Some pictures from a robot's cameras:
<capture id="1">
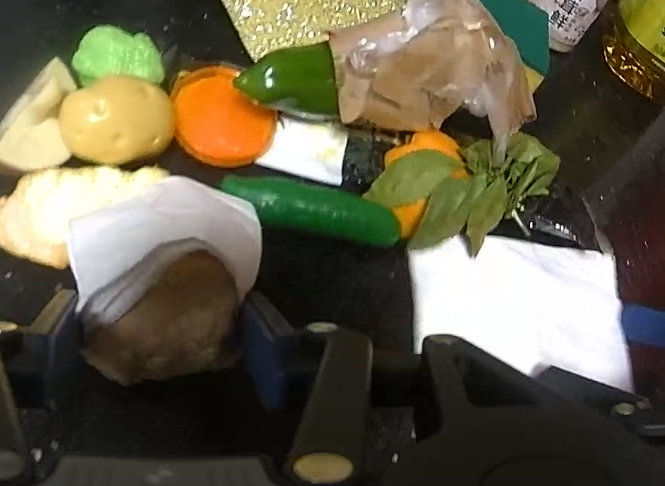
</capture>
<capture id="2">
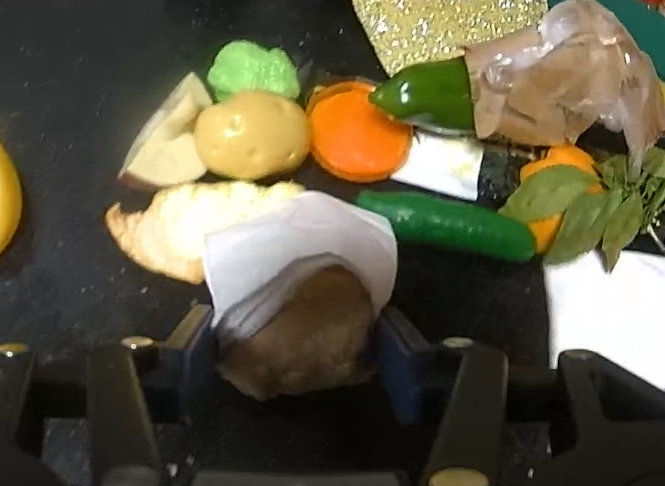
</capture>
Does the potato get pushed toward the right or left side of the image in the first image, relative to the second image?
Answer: left
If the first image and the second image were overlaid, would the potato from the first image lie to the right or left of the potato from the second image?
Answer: left
